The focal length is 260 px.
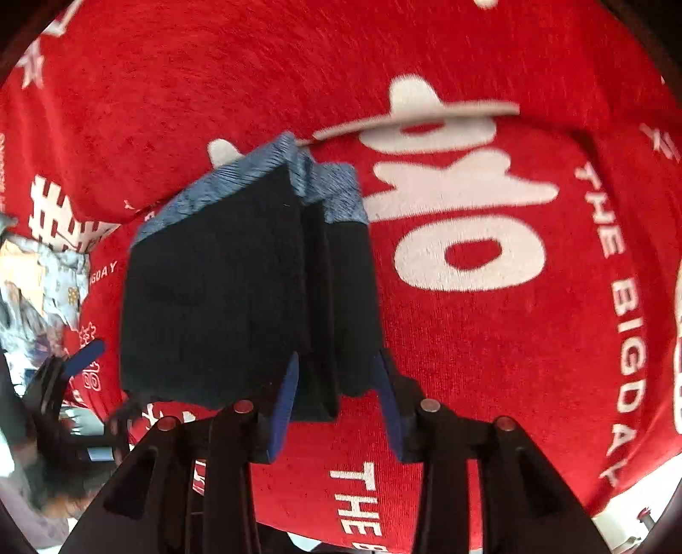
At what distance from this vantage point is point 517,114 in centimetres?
16.3

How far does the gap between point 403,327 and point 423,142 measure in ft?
0.57

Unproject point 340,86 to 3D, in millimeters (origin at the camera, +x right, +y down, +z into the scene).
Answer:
(5, -176, 178)

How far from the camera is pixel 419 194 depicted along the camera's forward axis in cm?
20.5

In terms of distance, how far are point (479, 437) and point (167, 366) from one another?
22.4 cm

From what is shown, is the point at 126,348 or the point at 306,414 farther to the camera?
the point at 126,348

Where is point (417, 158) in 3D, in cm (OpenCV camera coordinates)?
(7.5, -12.1, 21.2)

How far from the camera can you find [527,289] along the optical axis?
162mm

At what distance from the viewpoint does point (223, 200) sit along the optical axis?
7.18 inches

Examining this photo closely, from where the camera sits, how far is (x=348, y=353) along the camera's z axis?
15.7 centimetres

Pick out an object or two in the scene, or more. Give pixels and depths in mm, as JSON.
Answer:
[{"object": "blanket", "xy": [490, 341], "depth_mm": 167}, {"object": "pants", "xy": [238, 298], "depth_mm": 166}, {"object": "waistband", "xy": [265, 171], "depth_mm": 164}, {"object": "pale drawstring", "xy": [409, 117], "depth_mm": 194}]

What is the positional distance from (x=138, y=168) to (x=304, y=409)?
364mm

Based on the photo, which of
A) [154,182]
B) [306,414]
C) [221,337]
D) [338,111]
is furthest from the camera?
[154,182]

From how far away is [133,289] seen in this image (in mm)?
226

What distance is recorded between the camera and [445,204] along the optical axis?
0.20 metres

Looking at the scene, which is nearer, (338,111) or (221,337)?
(221,337)

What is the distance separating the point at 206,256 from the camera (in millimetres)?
185

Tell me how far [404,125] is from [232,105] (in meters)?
0.17
